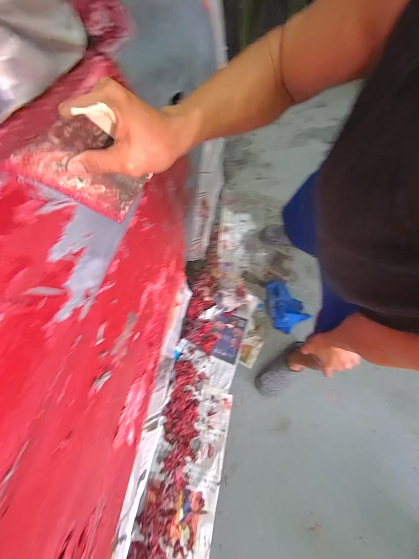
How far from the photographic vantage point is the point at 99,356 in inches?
12.60

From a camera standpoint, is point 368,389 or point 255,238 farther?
point 255,238

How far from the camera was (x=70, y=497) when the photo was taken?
307mm

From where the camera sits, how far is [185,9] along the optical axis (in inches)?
20.33

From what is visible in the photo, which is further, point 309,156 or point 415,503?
point 309,156

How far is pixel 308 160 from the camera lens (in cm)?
153.8

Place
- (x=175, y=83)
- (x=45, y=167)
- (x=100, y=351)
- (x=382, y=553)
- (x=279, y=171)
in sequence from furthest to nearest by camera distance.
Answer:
(x=279, y=171)
(x=382, y=553)
(x=175, y=83)
(x=100, y=351)
(x=45, y=167)

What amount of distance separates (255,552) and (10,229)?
136.3 centimetres

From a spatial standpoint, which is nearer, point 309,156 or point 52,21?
point 52,21

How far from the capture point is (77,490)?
12.71 inches

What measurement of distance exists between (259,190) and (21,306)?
4.805 ft

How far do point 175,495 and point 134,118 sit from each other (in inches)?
45.27

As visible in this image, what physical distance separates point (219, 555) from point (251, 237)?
1.345 meters

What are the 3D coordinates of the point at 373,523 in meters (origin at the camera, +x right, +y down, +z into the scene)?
(0.579, 0.854, 0.832)

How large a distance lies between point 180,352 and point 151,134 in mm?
936

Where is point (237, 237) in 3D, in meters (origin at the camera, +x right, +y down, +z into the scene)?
(0.158, -0.241, 1.256)

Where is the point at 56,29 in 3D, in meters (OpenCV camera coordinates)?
(-0.161, -0.264, 0.226)

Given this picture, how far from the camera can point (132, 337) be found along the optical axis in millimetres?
416

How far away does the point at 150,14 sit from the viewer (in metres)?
0.396

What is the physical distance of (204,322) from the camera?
106.7 cm

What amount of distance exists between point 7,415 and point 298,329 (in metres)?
1.034

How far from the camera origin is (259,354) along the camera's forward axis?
1.024 meters

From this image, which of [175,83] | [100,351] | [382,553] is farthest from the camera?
[382,553]
